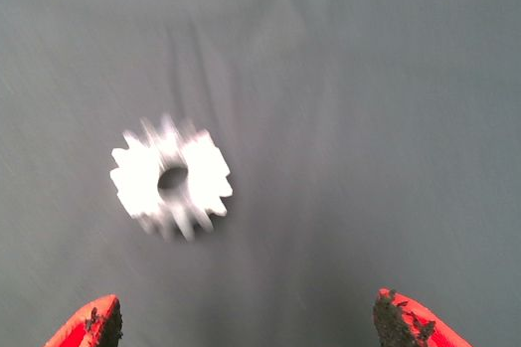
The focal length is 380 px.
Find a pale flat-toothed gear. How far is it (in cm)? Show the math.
Location: (169, 199)
Edges: (121, 202), (220, 152)
Span in the image = √((220 - 121)² + (202 - 152)²) = 111 px
True span ≈ 4.9 cm
Distance from the camera = focal length × true span / span in the image = 380 × 4.9 / 111 = 16.8 cm
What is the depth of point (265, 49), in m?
0.180
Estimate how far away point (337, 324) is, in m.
0.175
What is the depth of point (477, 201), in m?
0.200
